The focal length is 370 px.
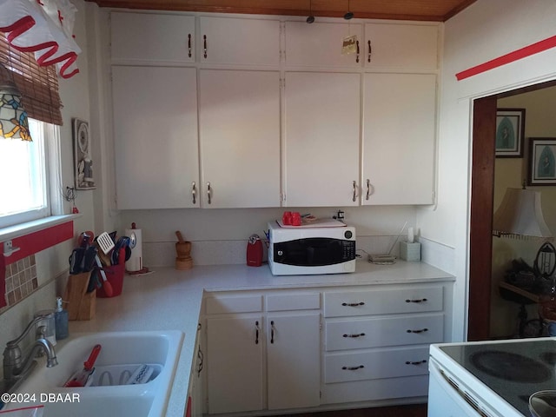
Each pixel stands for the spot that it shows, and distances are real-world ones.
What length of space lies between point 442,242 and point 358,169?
29.5 inches

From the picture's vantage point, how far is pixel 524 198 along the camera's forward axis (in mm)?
2520

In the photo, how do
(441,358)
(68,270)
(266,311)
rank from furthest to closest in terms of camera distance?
(266,311), (68,270), (441,358)

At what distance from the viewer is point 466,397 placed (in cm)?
127

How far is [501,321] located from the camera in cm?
292

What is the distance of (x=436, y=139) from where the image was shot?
2545mm

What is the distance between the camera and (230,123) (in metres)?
2.37

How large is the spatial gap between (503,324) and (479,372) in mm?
1963

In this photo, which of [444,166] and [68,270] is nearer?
[68,270]

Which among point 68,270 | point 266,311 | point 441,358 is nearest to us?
point 441,358

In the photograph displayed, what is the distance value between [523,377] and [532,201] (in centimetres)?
161

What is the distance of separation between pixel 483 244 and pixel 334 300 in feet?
3.13

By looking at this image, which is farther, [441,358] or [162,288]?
[162,288]

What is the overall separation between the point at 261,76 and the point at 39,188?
140cm

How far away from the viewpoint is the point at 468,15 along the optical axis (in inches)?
88.4

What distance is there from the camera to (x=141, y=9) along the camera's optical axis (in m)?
2.27

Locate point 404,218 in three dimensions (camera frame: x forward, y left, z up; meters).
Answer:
(2.88, -0.97, -0.08)

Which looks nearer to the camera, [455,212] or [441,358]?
[441,358]

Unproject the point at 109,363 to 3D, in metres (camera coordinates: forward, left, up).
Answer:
(1.50, 0.67, -0.62)

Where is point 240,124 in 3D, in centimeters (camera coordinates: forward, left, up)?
(238, 24, 53)

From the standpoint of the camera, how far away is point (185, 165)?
2.36 meters

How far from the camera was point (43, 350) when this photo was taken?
1.21 meters

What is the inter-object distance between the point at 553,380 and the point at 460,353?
299 millimetres
